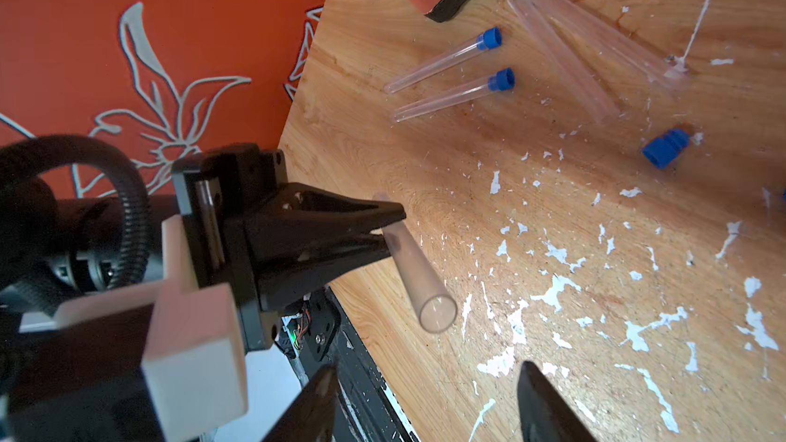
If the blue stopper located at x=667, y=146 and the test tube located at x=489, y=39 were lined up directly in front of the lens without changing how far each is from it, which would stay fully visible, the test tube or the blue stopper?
the blue stopper
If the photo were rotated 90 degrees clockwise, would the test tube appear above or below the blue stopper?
above
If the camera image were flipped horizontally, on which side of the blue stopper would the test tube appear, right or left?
right
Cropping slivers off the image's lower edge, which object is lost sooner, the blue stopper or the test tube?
the blue stopper
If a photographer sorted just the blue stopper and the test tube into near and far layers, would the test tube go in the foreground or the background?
the background
